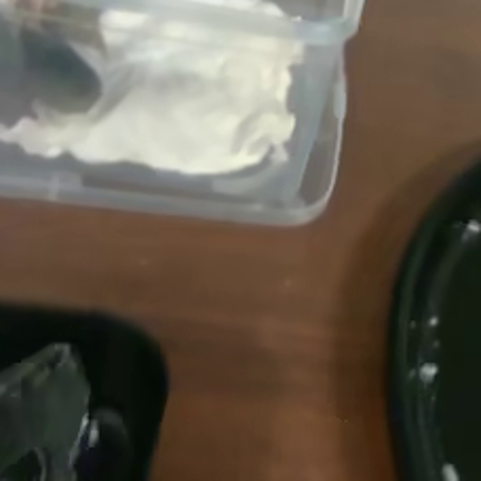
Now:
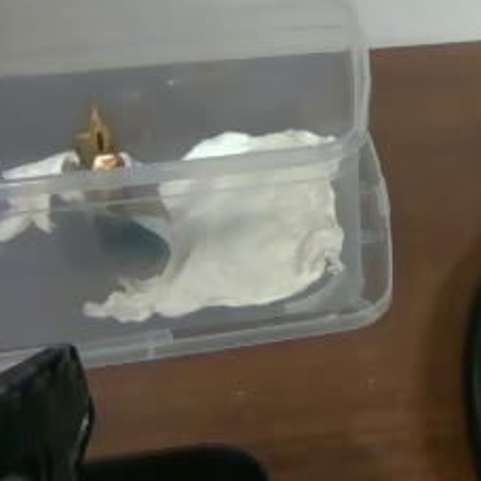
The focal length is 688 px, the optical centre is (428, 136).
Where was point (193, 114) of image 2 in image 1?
out of view
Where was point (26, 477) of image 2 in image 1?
on the gripper
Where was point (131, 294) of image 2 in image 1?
[44, 125]
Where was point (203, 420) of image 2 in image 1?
[98, 281]
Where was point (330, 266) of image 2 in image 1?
[271, 154]
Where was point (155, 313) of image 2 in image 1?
[67, 152]
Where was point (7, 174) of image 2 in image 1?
out of view
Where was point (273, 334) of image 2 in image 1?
[193, 209]
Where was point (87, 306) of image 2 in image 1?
out of view
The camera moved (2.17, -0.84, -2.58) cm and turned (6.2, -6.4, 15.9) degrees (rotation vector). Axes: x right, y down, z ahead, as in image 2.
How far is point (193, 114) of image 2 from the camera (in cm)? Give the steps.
Same point in image 1: out of view, so can't triangulate
Estimated depth ≈ 45.3 cm
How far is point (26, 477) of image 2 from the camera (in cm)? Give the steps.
Same point in image 1: it moves with the camera, so can't triangulate
Estimated depth ≈ 8.2 cm
